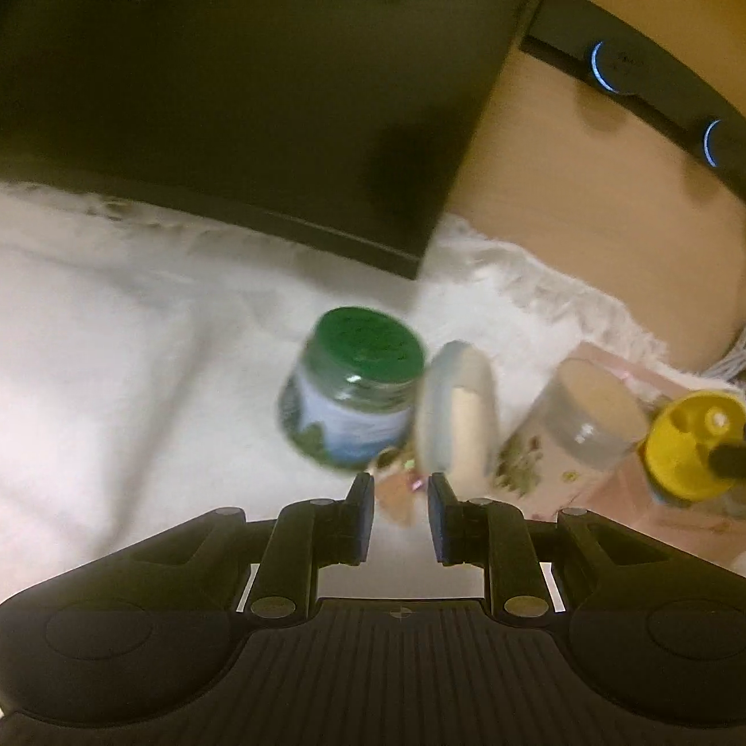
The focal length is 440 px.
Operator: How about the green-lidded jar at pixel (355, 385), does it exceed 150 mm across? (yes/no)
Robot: No.
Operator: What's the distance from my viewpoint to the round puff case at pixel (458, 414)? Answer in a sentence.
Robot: The range from the camera to the round puff case at pixel (458, 414) is 217 mm.
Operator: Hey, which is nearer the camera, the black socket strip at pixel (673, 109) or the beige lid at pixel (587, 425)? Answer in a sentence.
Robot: Out of the black socket strip at pixel (673, 109) and the beige lid at pixel (587, 425), closest to the camera is the beige lid.
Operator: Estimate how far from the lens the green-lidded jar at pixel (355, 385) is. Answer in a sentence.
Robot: In camera coordinates, the green-lidded jar at pixel (355, 385) has a depth of 214 mm.
